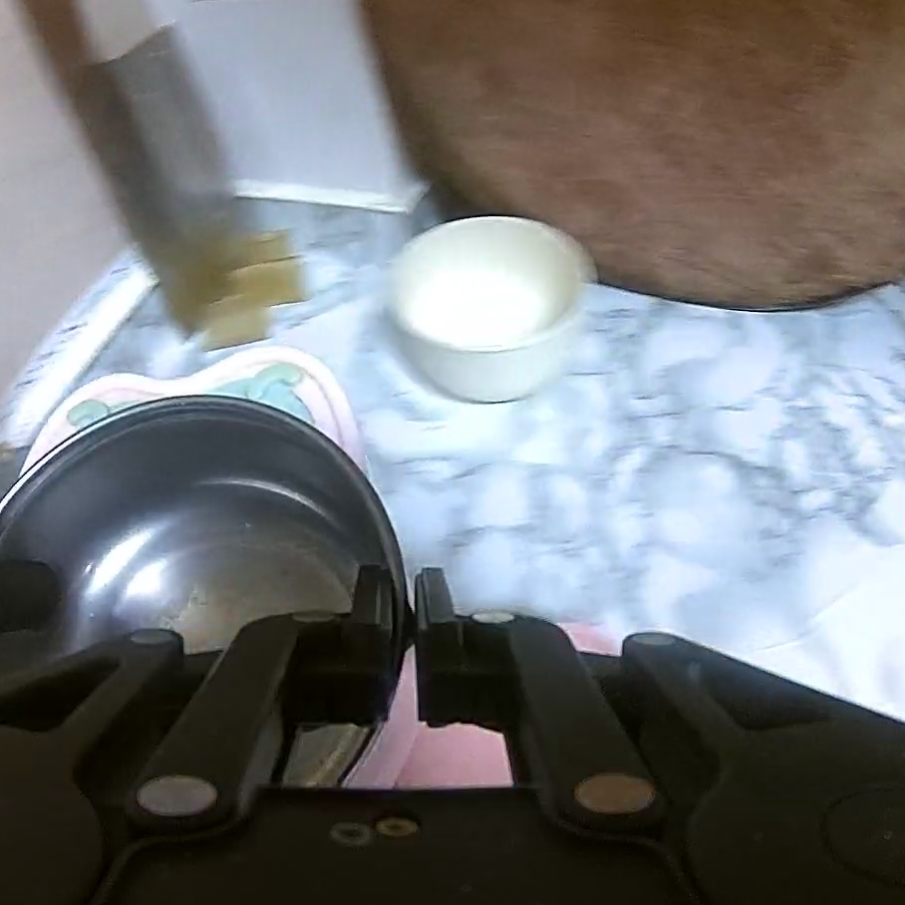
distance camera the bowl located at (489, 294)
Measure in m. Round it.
Roughly 0.45 meters.

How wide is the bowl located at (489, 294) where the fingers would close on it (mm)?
110 millimeters

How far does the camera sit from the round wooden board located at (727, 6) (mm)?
Somewhere near 287 millimeters.

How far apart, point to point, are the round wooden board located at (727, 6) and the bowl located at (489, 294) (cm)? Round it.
That's roughly 23 centimeters.

